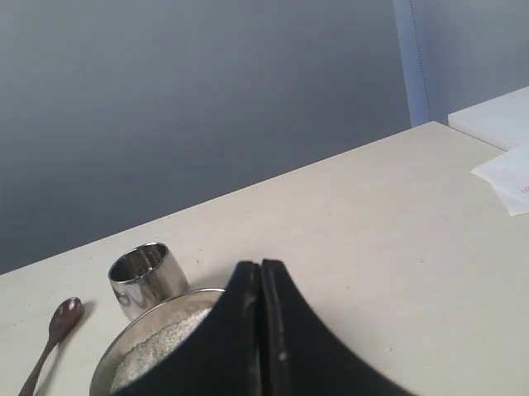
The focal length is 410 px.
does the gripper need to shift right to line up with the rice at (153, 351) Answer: no
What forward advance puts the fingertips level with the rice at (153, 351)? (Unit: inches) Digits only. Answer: 7.6
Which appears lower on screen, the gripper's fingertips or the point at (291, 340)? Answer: the point at (291, 340)
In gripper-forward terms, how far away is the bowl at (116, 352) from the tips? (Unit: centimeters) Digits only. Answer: 18.6
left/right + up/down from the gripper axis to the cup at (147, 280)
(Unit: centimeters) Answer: left: 11.4, down: 16.8
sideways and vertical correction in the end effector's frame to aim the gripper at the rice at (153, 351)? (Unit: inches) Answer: left: 3.8, down: 7.9
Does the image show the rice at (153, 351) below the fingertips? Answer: yes
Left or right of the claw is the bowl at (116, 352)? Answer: left
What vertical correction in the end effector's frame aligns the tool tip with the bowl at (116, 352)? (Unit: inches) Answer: down: 7.7
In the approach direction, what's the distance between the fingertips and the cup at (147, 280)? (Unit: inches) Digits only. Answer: 10.0
